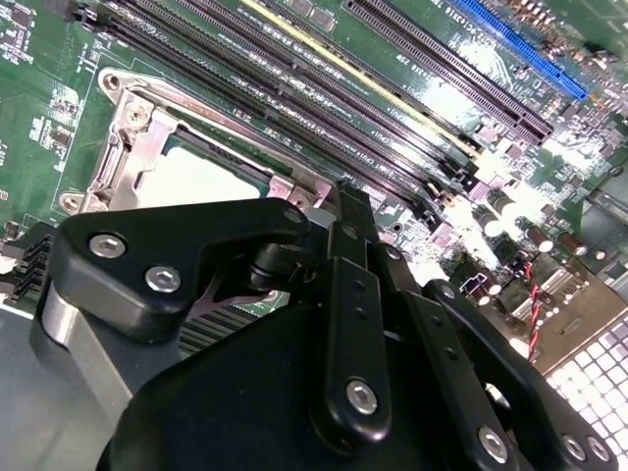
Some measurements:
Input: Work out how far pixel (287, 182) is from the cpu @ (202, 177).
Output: 3.3 centimeters.
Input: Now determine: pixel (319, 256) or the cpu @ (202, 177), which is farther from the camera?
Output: The cpu @ (202, 177).
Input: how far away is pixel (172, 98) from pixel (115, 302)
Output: 9.6 centimeters.
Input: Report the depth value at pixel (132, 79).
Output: 13.8 centimeters.
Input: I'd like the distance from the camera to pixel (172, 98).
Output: 14.1 centimeters.
